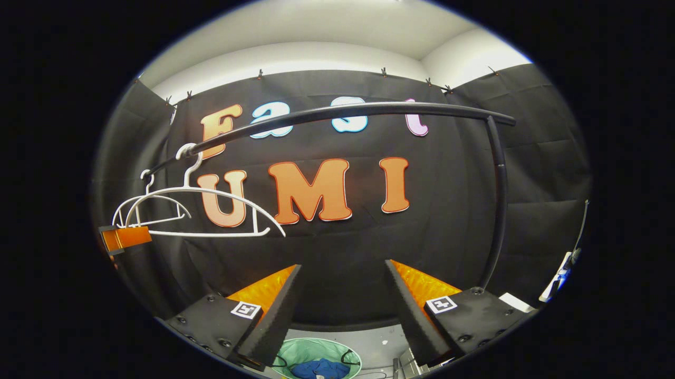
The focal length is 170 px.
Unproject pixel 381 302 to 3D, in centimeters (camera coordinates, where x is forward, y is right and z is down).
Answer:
(81.5, 25.2, 76.5)

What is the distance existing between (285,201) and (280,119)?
0.572m

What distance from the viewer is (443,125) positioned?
2.782ft

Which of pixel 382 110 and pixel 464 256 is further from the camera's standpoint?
pixel 464 256

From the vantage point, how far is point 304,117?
7.43 inches

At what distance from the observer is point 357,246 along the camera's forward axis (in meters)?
0.773

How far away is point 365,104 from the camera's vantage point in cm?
17.4

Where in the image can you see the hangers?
[205,210]

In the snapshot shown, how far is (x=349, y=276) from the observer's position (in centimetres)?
77.8

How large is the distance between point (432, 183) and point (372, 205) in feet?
1.209

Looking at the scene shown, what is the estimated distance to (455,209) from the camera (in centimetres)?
81.3

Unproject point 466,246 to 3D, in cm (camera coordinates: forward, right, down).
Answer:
(79.9, 80.5, 38.6)

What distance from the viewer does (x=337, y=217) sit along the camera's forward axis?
0.756m

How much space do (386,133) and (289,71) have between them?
2.535 feet

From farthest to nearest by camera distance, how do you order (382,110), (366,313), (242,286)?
(366,313)
(242,286)
(382,110)

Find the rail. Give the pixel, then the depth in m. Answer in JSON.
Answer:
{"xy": [343, 112], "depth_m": 0.182}

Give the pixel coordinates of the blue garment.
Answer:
[319,368]

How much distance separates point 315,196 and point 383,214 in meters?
0.335

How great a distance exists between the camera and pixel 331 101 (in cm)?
79.2

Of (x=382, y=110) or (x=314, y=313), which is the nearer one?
(x=382, y=110)
